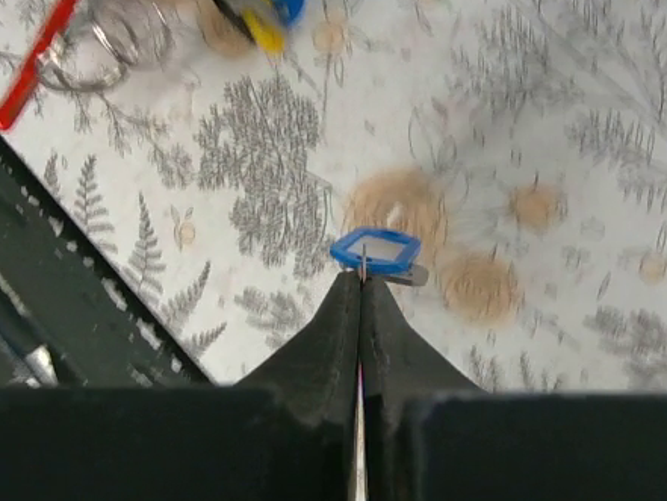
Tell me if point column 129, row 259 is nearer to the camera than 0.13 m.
no
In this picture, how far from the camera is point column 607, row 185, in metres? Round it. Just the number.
0.21
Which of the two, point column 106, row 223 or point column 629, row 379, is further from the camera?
point column 106, row 223
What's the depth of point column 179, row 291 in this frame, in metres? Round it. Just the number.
0.26
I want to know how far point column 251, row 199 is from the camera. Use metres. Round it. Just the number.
0.25
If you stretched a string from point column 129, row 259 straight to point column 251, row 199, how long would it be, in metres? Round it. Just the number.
0.07
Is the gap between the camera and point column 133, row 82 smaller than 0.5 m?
yes
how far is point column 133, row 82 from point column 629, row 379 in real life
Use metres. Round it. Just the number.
0.23
